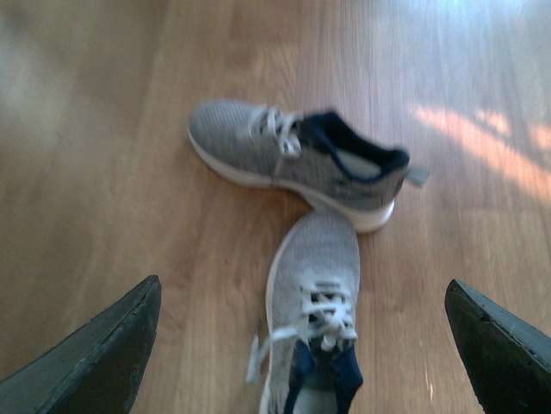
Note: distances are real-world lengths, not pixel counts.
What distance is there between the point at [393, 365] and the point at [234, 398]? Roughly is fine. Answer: 17 cm
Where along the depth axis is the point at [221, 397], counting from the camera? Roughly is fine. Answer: 35 cm
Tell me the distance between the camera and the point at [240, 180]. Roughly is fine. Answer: 41 cm
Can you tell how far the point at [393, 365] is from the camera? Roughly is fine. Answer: 37 cm
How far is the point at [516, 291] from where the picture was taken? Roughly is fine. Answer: 40 cm
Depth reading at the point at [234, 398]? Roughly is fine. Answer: 35 cm
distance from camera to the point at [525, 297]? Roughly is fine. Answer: 40 cm
